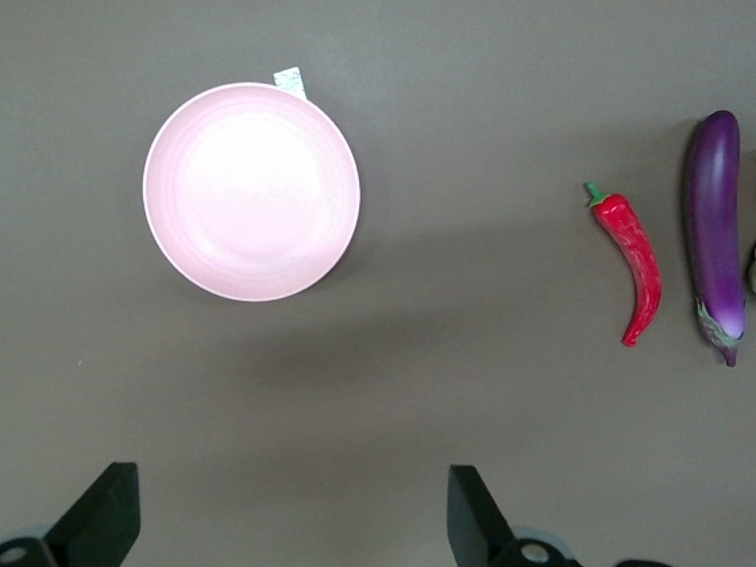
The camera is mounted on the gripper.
[request] How far forward of the tool tip is the pink plate seen at (251, 192), along the tool axis (cm)? Number only.
[reply] 34.1
[request] What vertical jog, in the end effector's frame, puts the fingertips in line with the pink plate seen at (251, 192) (cm)?
[reply] up: 11.4
[request] Tell me whether the pink plate seen at (251, 192) sits left of the fingers. True or false?
[reply] True
